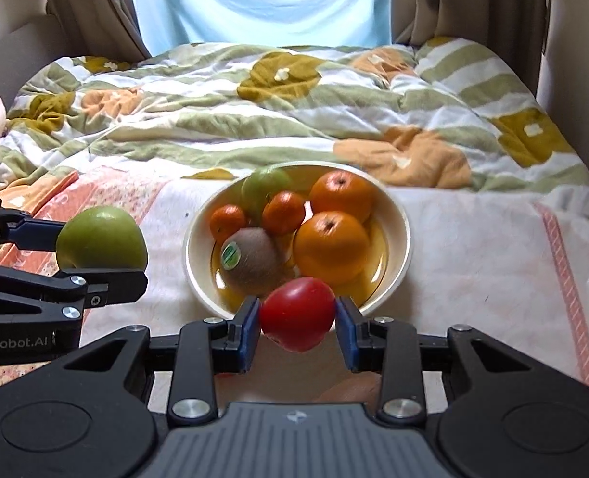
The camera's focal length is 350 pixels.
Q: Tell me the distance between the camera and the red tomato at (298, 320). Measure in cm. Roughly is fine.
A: 13 centimetres.
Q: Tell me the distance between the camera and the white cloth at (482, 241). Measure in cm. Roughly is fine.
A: 32 centimetres.
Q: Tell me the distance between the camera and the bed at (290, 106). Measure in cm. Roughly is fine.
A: 86 centimetres.
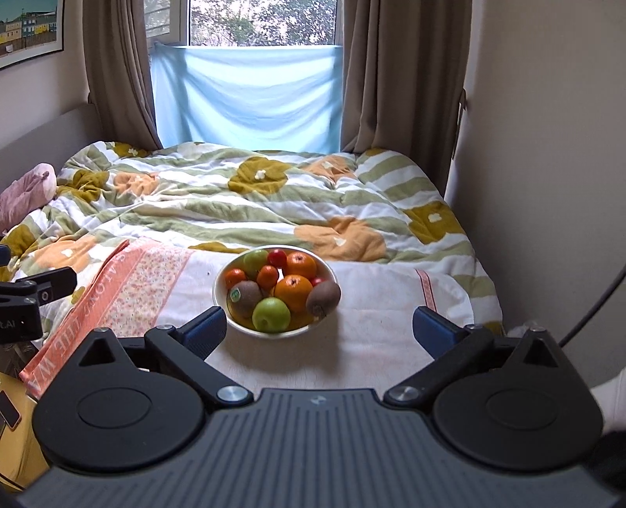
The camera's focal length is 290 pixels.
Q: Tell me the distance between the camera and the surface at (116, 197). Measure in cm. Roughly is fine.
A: 103 centimetres.
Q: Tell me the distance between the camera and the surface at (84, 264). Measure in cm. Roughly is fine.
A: 74 centimetres.
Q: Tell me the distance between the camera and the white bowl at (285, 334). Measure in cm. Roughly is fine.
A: 38 centimetres.
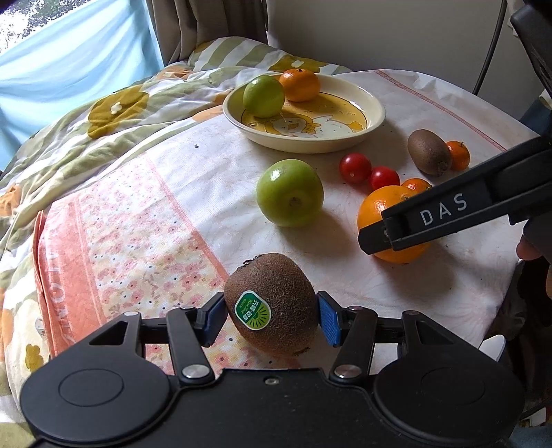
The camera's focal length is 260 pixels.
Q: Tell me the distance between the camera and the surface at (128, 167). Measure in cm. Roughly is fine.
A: 28 centimetres.
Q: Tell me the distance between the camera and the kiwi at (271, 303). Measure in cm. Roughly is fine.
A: 12 centimetres.
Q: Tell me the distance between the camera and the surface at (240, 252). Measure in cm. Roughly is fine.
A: 21 centimetres.
